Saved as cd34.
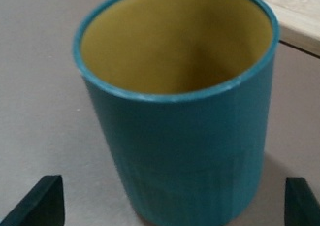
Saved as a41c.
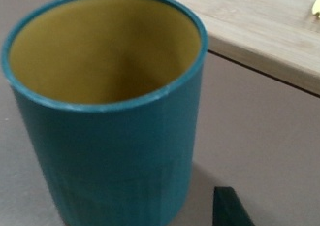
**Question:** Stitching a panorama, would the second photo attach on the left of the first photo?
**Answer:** no

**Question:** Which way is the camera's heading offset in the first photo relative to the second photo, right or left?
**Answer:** left

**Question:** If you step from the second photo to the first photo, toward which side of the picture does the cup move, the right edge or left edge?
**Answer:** right edge

